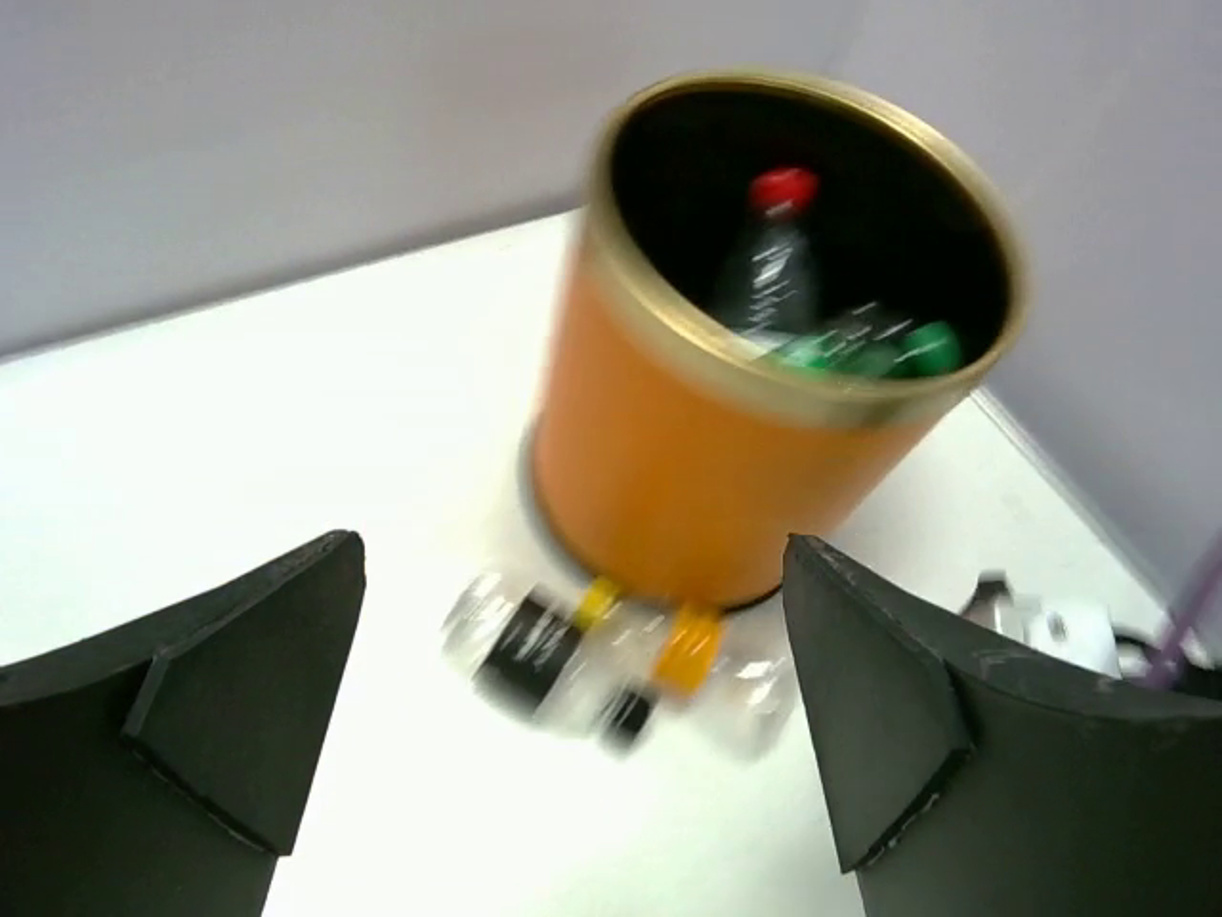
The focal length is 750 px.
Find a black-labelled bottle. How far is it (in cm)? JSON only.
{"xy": [766, 295], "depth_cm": 44.8}
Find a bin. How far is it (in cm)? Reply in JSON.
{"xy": [680, 449], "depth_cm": 36.8}
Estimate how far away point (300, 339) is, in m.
0.59
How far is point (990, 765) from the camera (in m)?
0.07
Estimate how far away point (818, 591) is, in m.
0.12
